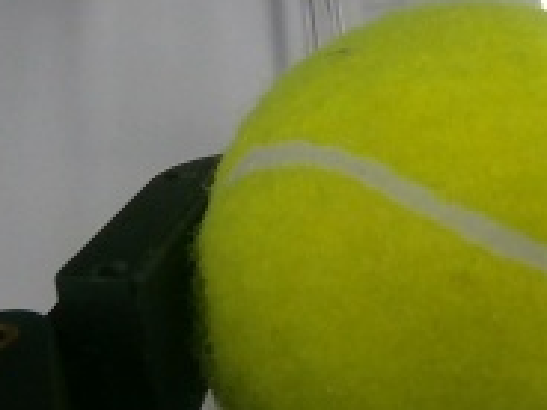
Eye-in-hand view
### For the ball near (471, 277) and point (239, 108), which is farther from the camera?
point (239, 108)

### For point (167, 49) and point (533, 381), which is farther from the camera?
point (167, 49)

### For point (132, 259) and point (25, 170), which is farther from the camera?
point (25, 170)

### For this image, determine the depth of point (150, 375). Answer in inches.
3.1 inches

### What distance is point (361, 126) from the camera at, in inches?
2.7 inches

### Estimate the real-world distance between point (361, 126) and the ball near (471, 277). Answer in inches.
0.8 inches

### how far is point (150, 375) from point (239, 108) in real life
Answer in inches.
6.5 inches

